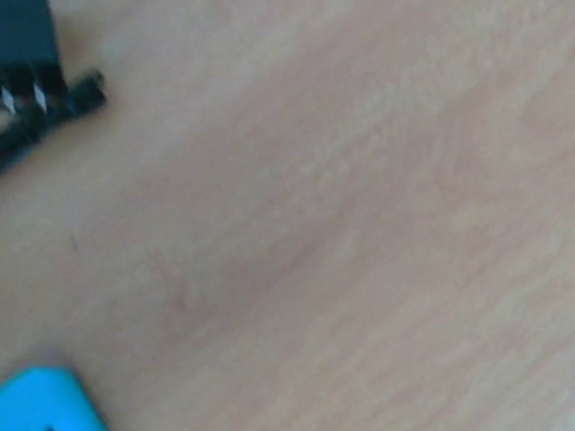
1. Depth estimate for the black plug at [5, 25], please.
27.3cm
2. Now find how far pixel [236, 0] is from the black plug at [5, 25].
10.1cm
3. What's the camera depth reading for pixel [439, 354]?
23.6cm
